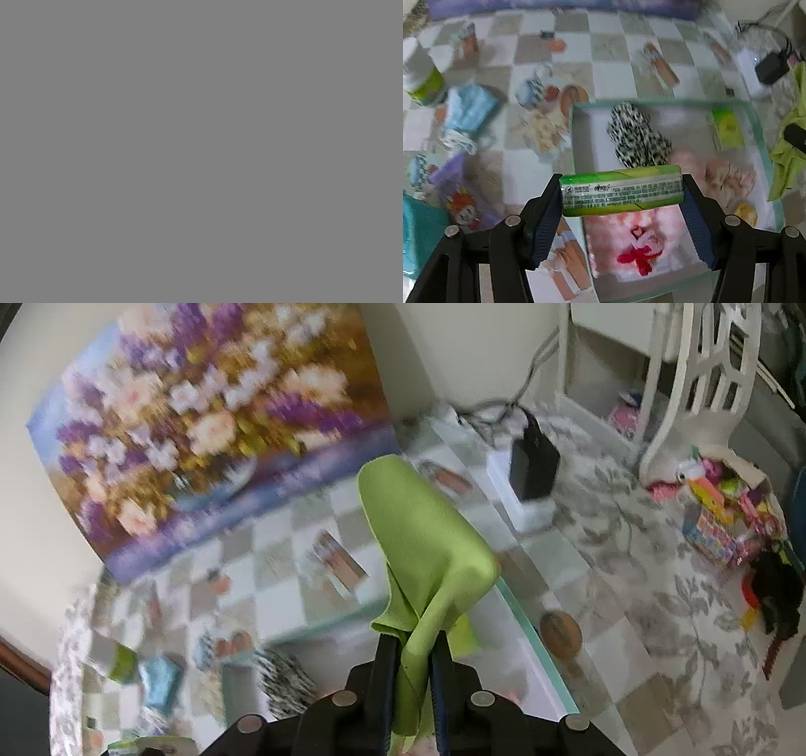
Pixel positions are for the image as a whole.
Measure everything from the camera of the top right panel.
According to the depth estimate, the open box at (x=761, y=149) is 30.8 centimetres from the camera.
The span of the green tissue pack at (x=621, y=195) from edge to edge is 2.2 centimetres.
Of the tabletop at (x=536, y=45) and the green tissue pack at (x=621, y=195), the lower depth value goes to the green tissue pack.
